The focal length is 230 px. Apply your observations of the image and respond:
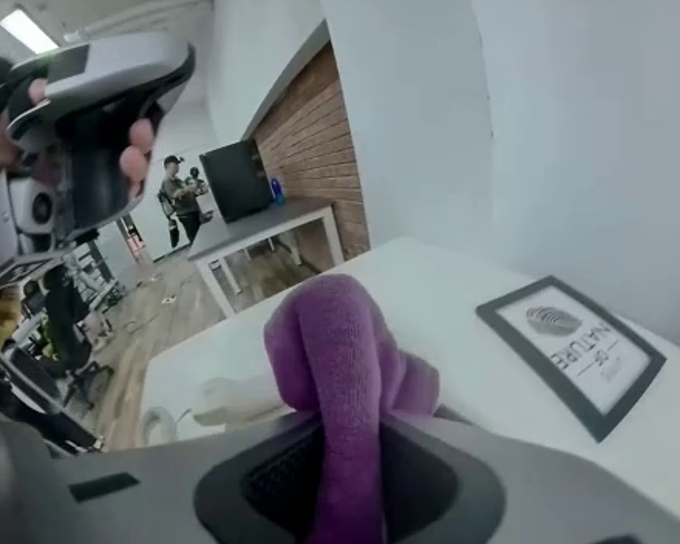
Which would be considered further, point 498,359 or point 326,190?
point 326,190

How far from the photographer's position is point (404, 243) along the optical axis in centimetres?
52.3

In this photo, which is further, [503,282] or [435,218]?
[435,218]

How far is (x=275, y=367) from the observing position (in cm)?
9.9

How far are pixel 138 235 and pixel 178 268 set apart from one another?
59.82 inches

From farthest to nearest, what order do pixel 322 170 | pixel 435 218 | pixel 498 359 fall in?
pixel 322 170
pixel 435 218
pixel 498 359

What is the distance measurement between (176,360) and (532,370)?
0.50 m

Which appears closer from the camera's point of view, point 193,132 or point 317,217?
point 317,217

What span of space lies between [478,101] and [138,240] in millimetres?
5916

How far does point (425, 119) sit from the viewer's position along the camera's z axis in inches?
14.92

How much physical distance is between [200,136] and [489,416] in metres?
5.65

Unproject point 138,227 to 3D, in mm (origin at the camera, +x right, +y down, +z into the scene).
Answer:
(-4181, -995, 4065)

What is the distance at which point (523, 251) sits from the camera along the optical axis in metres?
0.31

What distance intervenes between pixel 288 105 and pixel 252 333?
1.47 meters

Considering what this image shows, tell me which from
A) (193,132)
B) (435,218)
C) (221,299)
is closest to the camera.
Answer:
(435,218)

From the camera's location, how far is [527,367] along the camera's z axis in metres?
0.19

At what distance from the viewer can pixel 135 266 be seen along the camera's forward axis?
421.8cm

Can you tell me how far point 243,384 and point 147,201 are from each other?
557.7 cm

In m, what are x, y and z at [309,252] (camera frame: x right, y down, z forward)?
(-0.273, -0.177, 2.118)

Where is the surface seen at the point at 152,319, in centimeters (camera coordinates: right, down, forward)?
(-225.3, 51.4, 236.4)

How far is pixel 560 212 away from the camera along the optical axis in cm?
24.2

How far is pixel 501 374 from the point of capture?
0.20 metres

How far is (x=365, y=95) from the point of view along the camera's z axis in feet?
1.60
